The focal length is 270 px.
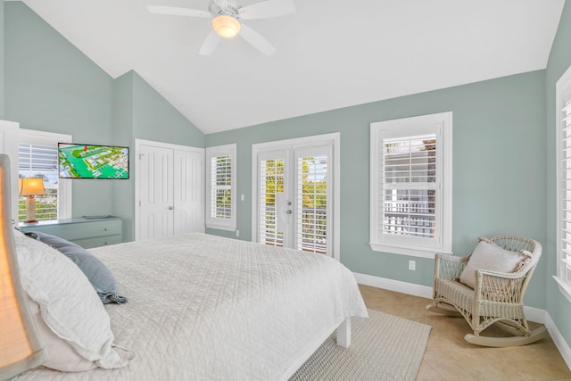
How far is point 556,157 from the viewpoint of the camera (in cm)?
220

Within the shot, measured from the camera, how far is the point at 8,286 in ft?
1.27

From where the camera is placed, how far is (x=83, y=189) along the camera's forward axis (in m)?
4.11

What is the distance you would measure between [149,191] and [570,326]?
5.05 metres

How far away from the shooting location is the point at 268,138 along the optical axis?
14.6 ft

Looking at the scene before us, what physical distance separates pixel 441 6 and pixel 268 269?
8.39 ft

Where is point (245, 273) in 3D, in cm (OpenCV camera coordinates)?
(-24, 51, 162)

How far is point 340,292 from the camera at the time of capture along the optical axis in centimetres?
192

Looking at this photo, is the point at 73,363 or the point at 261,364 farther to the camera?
the point at 261,364

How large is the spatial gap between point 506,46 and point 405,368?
2860 millimetres

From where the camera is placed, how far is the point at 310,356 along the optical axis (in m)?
1.76

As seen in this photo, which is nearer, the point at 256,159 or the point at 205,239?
the point at 205,239

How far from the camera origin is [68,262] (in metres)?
0.93

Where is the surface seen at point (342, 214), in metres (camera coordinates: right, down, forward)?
(0.78, 0.33, 3.65)

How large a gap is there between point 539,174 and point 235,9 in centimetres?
306

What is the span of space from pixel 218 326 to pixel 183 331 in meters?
0.14

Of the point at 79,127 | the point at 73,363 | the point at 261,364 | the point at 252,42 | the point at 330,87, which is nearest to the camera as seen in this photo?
the point at 73,363

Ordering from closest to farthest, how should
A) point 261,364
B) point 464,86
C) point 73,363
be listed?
point 73,363, point 261,364, point 464,86

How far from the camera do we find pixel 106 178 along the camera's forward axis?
4.21 metres

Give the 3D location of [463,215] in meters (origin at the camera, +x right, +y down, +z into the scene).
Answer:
(1.89, 0.27, 2.83)

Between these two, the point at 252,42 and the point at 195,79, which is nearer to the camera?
the point at 252,42

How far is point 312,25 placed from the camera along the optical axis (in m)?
2.69

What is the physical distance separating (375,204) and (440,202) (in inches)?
28.2
